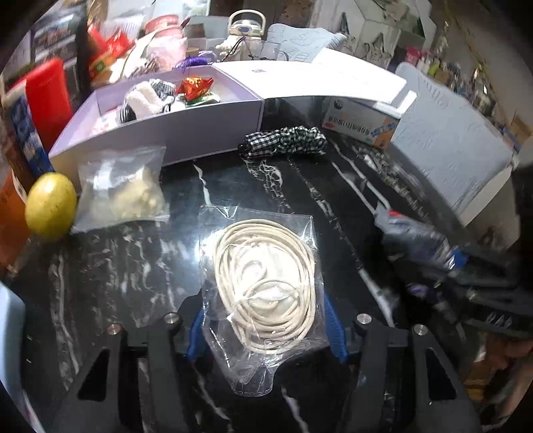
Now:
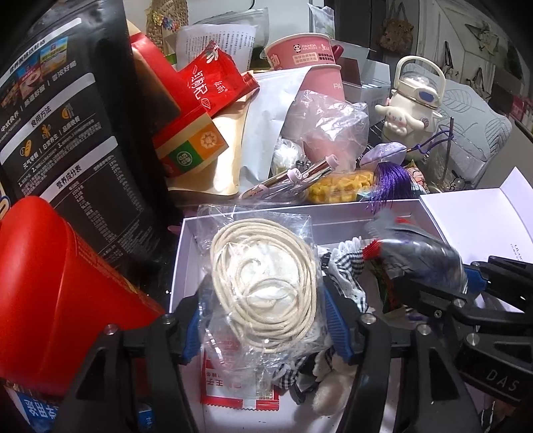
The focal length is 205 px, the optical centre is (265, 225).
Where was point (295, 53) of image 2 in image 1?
[156, 24]
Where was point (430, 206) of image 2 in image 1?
[216, 64]
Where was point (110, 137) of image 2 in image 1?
[75, 59]
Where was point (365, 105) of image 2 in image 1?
[185, 38]
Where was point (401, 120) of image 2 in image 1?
[227, 47]
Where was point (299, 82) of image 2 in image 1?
[152, 36]
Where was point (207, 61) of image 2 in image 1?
[115, 38]
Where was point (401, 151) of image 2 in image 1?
[210, 54]
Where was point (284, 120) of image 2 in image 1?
[143, 52]
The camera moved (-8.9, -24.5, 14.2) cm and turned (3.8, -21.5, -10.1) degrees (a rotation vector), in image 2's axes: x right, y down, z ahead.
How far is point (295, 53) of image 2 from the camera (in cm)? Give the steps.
Match in image 1: (156, 24)
Lens distortion: too large to triangulate
Estimated depth ≈ 16.3 cm
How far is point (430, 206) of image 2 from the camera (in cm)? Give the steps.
Match in image 1: (216, 64)
Lens distortion: too large to triangulate
Estimated depth ≈ 14.9 cm
